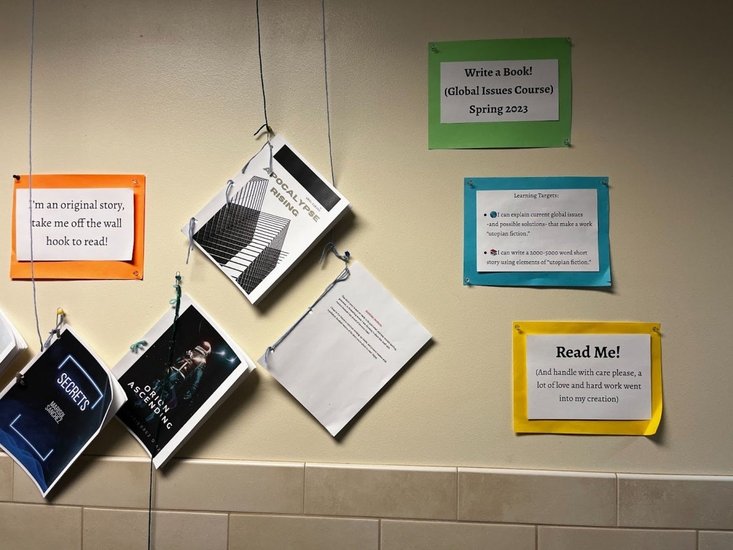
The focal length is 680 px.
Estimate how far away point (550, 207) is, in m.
1.36
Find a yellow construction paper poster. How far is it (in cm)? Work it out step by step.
Location: (587, 377)
Edge pixels: (514, 374), (660, 380)
Span in pixels = √((660 − 514)² + (380 − 374)²) = 146 px
Actual span ≈ 28.8 cm
Depth = focal length × actual span / span in pixels = 680 × 28.8 / 146 = 134.1 cm
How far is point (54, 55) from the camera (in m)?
1.43
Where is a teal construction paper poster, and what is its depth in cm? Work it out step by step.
Location: (537, 232)
Edge pixels: (465, 231), (607, 232)
Span in pixels = √((607 − 465)² + (232 − 231)²) = 142 px
Actual span ≈ 28.2 cm
Depth = focal length × actual span / span in pixels = 680 × 28.2 / 142 = 135.0 cm
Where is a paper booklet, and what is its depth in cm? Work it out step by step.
Location: (346, 349)
Edge pixels: (298, 399), (394, 299)
Span in pixels = √((394 − 298)² + (399 − 299)²) = 139 px
Actual span ≈ 27.8 cm
Depth = focal length × actual span / span in pixels = 680 × 27.8 / 139 = 136.0 cm
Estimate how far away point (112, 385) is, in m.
1.36
